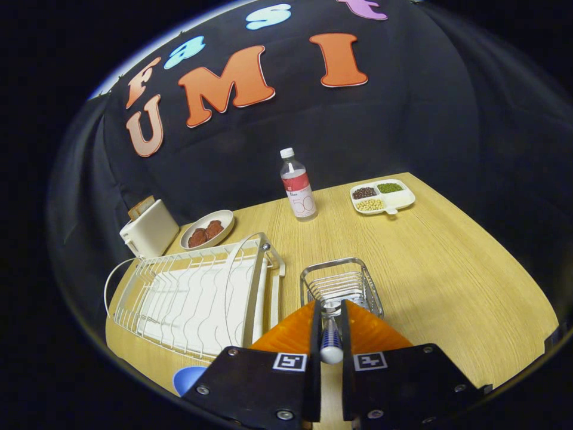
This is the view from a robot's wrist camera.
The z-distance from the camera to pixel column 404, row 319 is 17.3 cm.
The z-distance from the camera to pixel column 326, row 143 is 56.1 cm.
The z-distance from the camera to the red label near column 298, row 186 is 40.5 cm.
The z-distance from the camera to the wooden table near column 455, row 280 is 18.1 cm.
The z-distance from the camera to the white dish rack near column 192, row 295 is 32.3 cm.
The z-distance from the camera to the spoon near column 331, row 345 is 7.8 cm.
